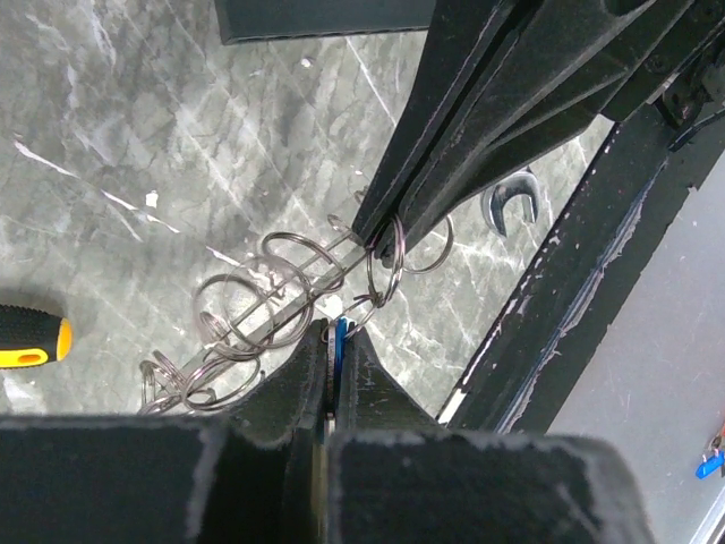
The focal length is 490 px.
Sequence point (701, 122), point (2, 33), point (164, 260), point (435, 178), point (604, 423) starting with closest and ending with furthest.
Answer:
point (435, 178), point (2, 33), point (164, 260), point (701, 122), point (604, 423)

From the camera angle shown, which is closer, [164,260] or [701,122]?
[164,260]

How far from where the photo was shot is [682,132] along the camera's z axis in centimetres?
40.2

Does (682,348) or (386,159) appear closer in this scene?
(386,159)

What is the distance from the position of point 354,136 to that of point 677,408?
0.48 m

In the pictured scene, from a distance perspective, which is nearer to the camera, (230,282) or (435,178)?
(435,178)

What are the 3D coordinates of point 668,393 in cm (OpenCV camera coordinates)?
(32.3, 12.8, 51.0)

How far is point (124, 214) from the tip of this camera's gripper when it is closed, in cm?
16.3

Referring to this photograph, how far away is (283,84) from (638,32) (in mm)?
193

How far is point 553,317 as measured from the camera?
1.331 feet

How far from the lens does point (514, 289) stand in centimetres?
38.4

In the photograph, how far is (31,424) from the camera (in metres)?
0.04

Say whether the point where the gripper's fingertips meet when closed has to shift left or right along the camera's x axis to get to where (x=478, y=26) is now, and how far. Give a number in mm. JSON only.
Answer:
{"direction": "right", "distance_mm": 30}

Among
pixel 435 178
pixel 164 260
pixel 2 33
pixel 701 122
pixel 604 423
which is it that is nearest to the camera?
pixel 435 178

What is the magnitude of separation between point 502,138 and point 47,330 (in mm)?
220

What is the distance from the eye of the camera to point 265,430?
0.07 meters

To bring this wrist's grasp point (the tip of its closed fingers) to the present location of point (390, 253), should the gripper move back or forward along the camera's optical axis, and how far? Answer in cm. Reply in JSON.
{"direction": "back", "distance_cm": 2.0}

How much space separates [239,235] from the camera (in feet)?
0.92

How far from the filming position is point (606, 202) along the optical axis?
0.40 m

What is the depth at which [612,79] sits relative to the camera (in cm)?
12.5

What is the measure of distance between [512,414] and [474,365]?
0.07 metres

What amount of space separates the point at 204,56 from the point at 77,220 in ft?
0.34

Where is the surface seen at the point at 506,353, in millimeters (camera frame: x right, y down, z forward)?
(117, 65, 394)

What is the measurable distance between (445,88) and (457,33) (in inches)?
0.44

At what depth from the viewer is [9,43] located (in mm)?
215

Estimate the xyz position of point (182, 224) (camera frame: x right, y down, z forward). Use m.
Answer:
(-0.097, -0.026, 0.265)

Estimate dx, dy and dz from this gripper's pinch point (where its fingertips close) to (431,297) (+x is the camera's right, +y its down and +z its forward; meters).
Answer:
(0.055, 0.000, 0.200)
